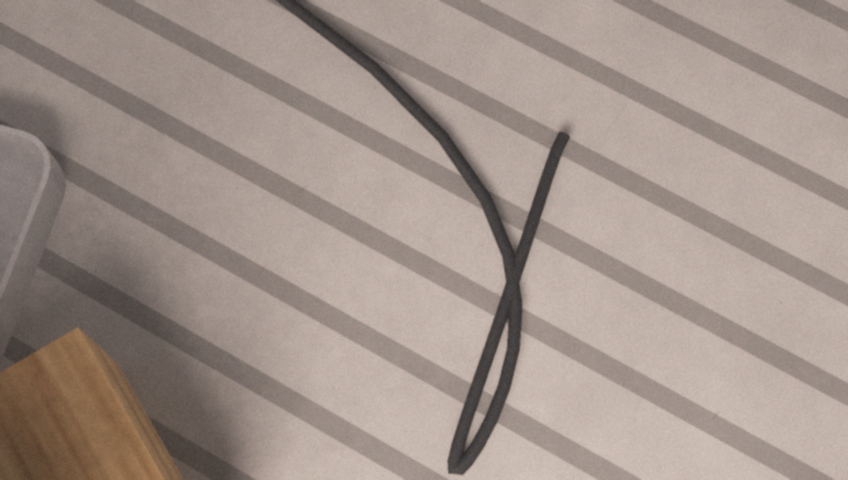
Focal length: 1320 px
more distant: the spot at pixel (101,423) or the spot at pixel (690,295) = the spot at pixel (690,295)
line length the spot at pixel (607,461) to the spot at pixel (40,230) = 0.24 m
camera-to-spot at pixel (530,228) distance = 0.53 m
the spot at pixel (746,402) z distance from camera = 0.51 m
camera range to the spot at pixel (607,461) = 0.51 m
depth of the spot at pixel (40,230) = 0.52 m
